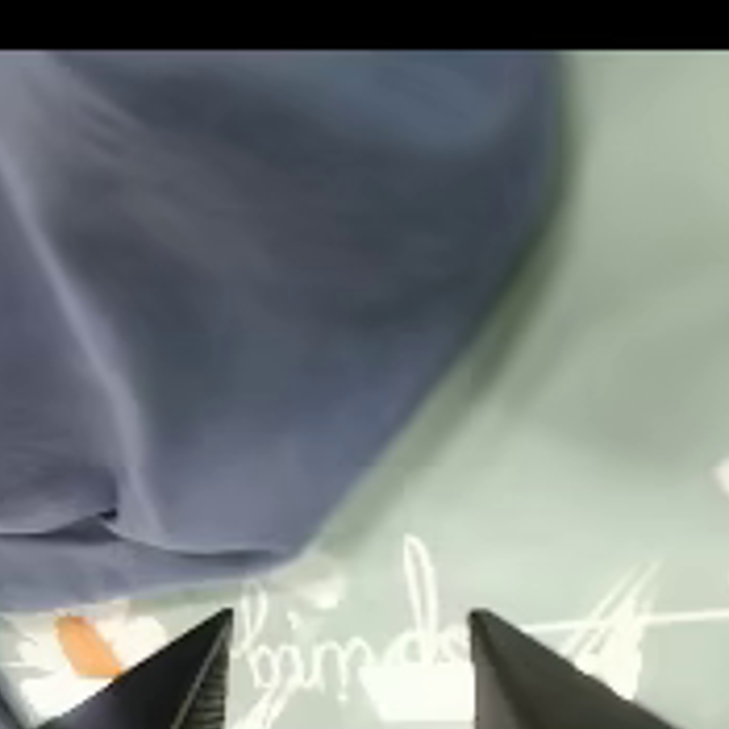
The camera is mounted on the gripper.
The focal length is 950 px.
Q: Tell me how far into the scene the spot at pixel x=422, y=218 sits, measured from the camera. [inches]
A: The depth is 7.5 in.
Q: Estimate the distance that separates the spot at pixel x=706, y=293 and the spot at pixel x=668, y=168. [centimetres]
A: Roughly 2.2 cm in a straight line.
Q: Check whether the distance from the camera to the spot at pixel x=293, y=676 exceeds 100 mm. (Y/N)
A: Y
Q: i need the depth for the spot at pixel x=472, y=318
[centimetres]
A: Somewhere near 19.7 cm.
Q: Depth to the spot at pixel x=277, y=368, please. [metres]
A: It's about 0.226 m away.
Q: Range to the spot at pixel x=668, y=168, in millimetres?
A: It's about 164 mm away.
